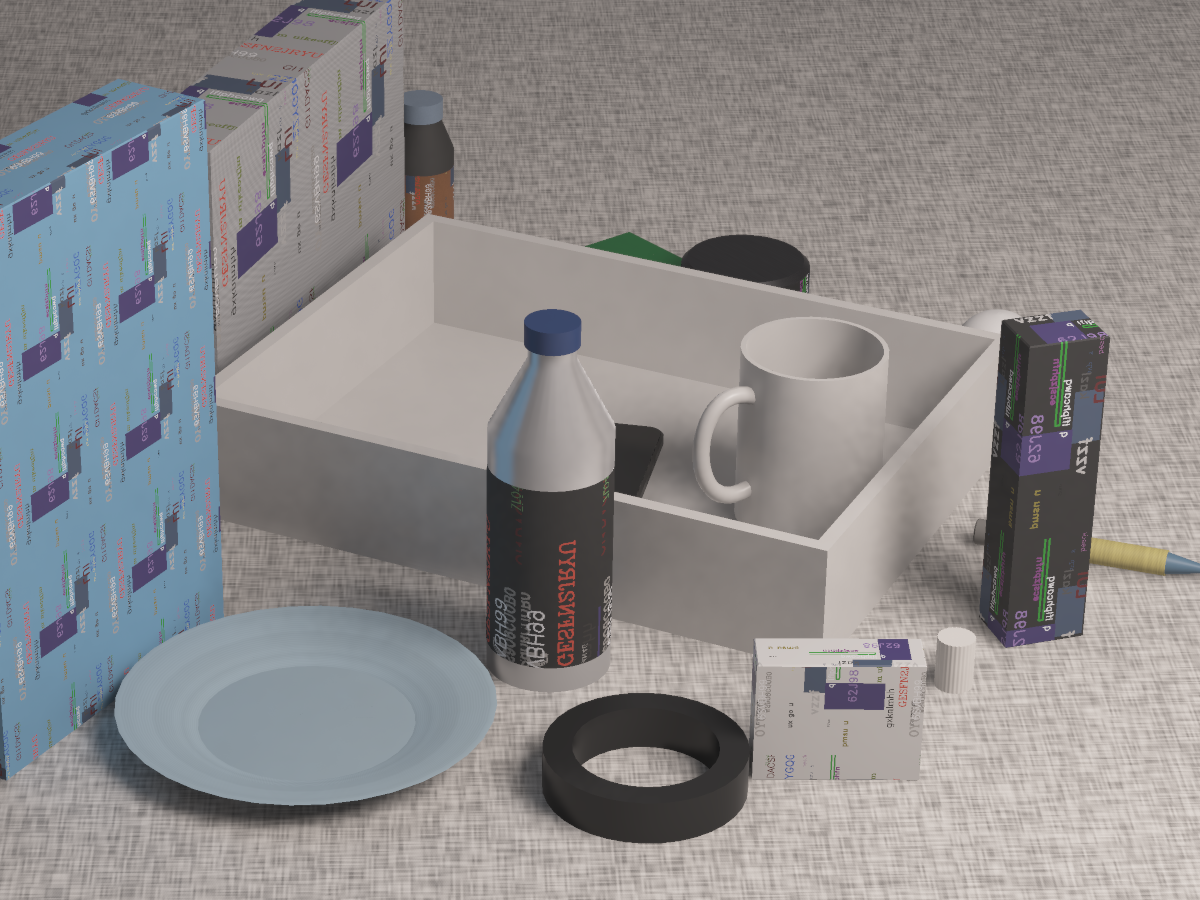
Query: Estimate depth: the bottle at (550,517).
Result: 1.87 m
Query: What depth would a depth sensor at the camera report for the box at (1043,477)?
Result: 1.92 m
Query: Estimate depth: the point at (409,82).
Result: 2.71 m
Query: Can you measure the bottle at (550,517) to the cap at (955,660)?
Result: 0.24 m
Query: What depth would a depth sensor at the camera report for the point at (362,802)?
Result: 1.82 m
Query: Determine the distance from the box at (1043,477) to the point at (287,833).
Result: 0.45 m
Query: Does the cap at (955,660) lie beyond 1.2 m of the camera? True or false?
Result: True
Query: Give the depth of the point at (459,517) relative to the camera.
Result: 2.01 m
